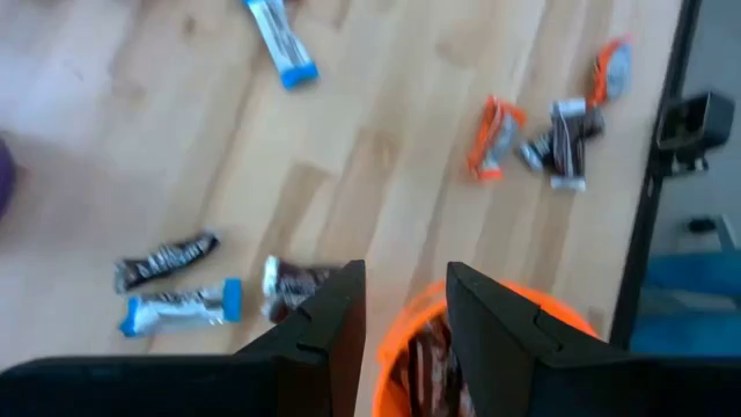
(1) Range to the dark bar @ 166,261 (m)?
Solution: It's roughly 0.289 meters from the lens.
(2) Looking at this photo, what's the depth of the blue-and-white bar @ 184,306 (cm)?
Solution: 28.2 centimeters from the camera.
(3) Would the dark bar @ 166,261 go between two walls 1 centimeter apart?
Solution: no
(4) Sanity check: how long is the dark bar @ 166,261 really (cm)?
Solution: Approximately 8.2 centimeters.
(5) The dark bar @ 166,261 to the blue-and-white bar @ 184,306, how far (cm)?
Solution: Roughly 3.8 centimeters in a straight line.
